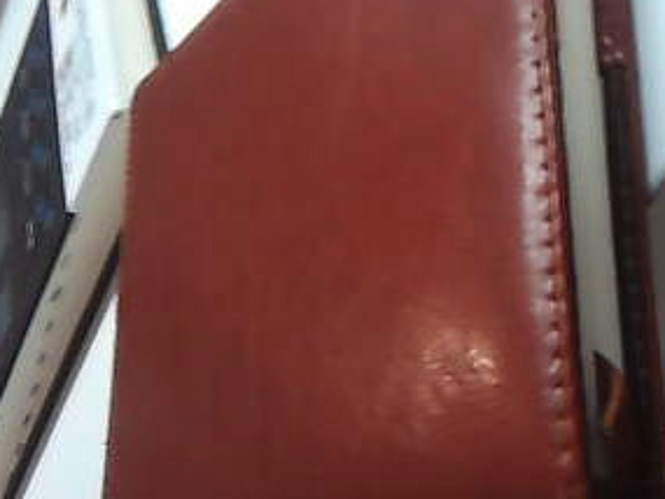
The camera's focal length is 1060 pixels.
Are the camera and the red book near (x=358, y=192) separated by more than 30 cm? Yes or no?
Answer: No
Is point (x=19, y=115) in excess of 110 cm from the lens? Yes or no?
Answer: No
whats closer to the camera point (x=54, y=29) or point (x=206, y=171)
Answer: Point (x=206, y=171)
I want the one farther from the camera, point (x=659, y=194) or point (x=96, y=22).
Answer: Point (x=96, y=22)
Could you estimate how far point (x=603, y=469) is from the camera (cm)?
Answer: Approximately 14.5 cm
